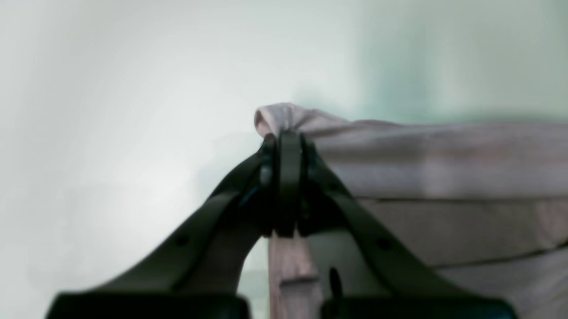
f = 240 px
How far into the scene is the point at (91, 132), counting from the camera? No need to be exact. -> Depth: 6 in.
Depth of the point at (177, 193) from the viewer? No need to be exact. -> Depth: 6 in.
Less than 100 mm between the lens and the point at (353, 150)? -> No.
